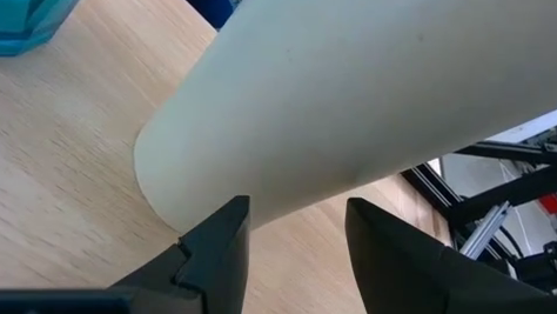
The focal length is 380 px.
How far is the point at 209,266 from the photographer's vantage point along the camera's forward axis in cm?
6.6

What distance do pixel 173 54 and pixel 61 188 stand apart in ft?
0.284

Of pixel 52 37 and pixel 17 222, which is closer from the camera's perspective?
pixel 17 222

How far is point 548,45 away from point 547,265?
35.06 inches

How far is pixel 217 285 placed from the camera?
2.60 inches

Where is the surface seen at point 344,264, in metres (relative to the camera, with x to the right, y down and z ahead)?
(0.033, 0.054, 0.196)

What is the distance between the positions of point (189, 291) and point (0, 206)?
0.076m

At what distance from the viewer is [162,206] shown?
129 millimetres

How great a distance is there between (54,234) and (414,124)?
0.330 ft

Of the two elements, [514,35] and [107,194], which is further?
[107,194]

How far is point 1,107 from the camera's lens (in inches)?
4.37

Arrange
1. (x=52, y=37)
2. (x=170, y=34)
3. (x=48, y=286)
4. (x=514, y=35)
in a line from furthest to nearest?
(x=170, y=34)
(x=52, y=37)
(x=48, y=286)
(x=514, y=35)

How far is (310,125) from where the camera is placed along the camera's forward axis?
90 mm

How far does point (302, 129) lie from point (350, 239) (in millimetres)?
34

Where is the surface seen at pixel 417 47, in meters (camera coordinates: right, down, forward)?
(0.026, -0.020, 0.071)

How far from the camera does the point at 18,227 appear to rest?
0.101 metres

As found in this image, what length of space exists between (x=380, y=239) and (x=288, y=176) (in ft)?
0.102

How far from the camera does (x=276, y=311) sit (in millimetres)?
152

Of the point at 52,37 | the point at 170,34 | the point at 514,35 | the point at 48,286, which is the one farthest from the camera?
the point at 170,34

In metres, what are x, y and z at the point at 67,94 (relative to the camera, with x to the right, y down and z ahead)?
(-0.073, -0.022, 0.128)

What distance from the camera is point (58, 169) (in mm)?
115

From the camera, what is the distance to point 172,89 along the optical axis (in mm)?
165

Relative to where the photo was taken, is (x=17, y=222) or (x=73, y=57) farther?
(x=73, y=57)
